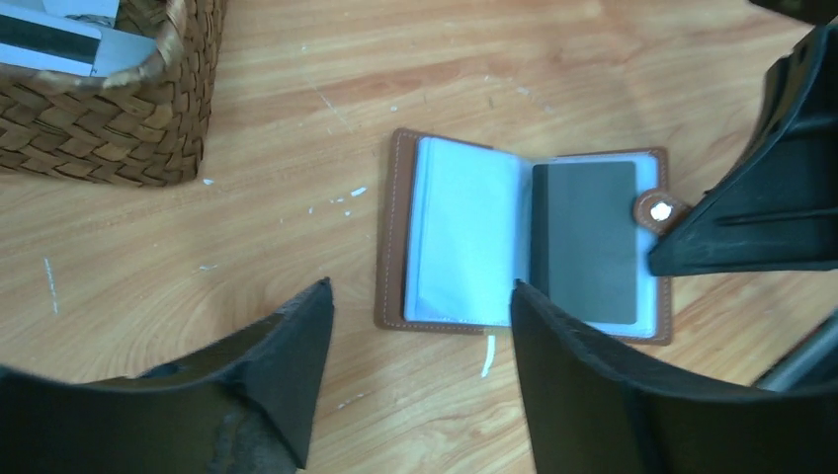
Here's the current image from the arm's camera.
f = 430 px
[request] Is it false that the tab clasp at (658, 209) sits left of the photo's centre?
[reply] Yes
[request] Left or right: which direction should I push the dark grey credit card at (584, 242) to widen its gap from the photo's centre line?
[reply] Right
